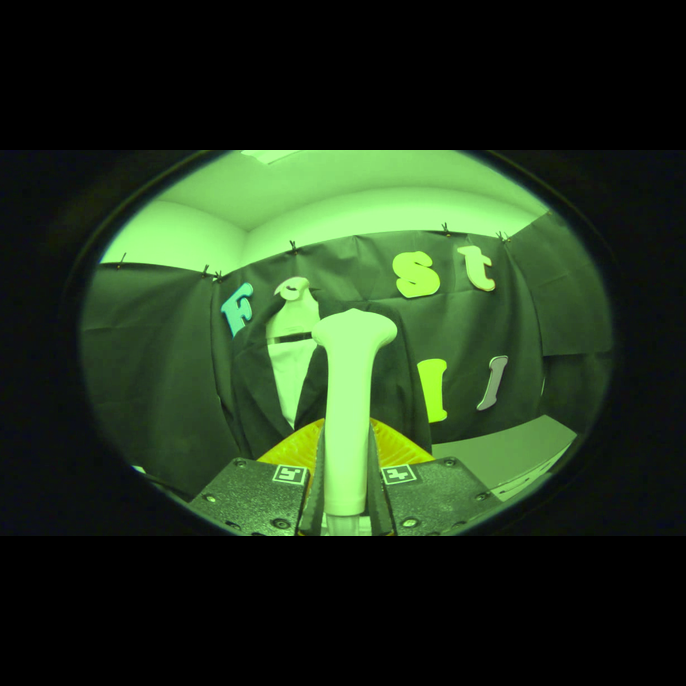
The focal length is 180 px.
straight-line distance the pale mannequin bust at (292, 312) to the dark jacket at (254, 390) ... 7.8 in.
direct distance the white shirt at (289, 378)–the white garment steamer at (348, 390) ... 8.9 in.
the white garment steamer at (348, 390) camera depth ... 4.9 in.
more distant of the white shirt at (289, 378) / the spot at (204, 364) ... The spot at (204, 364).
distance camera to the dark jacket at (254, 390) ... 12.4 in.
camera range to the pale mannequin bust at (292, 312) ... 14.1 in.
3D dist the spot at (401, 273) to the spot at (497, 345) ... 22.0 in.
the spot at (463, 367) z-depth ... 23.6 in.
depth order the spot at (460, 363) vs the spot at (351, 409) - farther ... The spot at (460, 363).
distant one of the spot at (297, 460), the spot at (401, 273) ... The spot at (401, 273).
